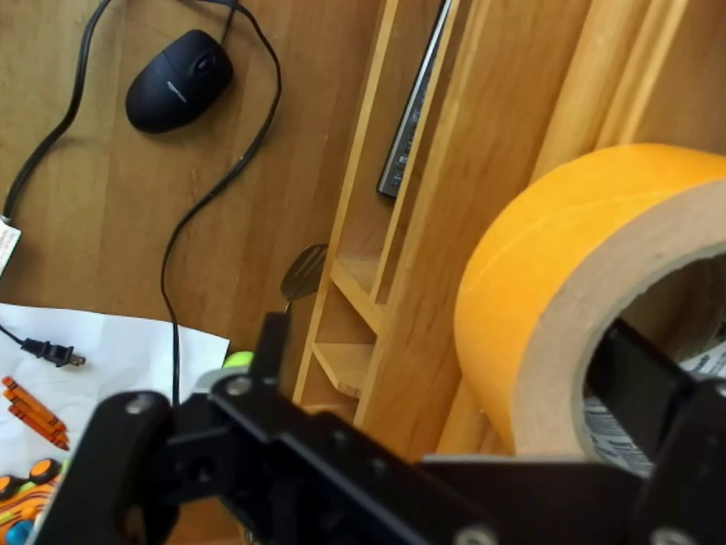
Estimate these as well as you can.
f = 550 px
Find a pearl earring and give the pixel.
This photo doesn't show any pearl earring.

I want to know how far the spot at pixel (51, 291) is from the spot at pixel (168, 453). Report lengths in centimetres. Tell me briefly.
Close to 50.5 centimeters.

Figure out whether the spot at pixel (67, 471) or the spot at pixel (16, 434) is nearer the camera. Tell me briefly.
The spot at pixel (67, 471) is closer.

